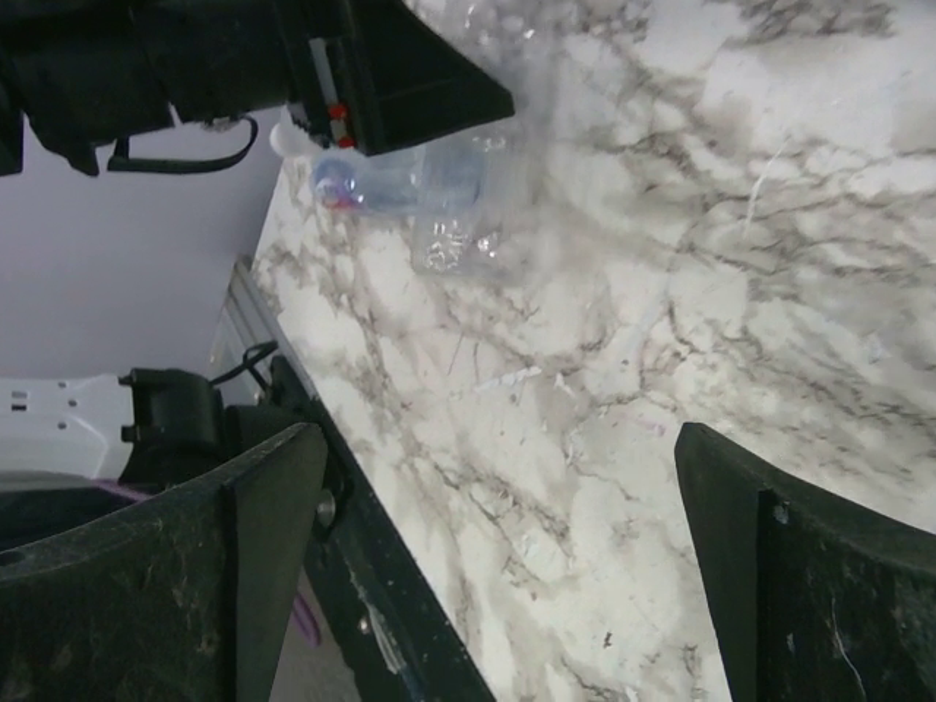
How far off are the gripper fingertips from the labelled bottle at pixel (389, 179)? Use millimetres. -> Around 336 millimetres, I'd say.
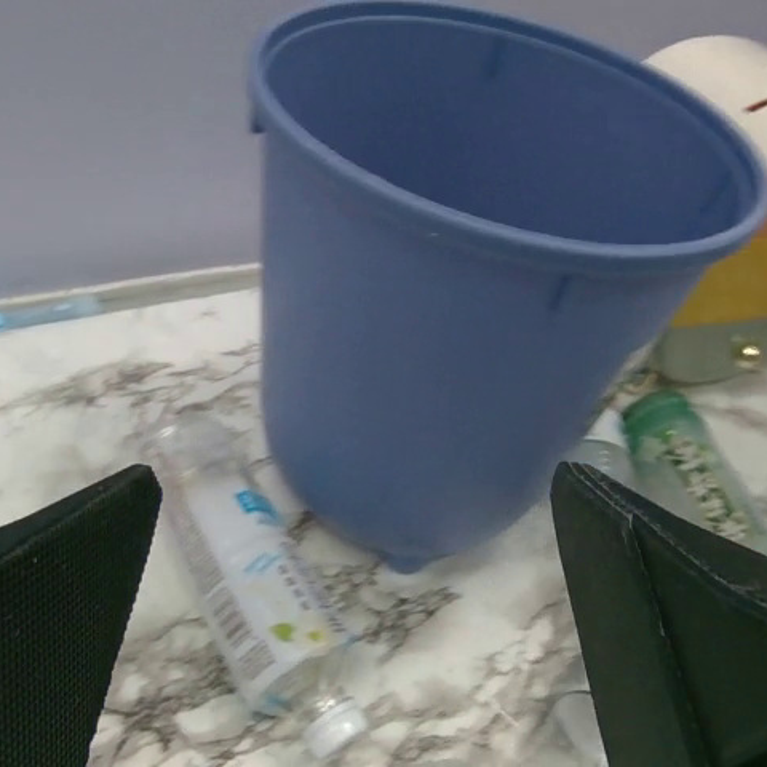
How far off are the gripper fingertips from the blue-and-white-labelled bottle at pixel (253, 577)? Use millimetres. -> Around 236 millimetres, I'd say.
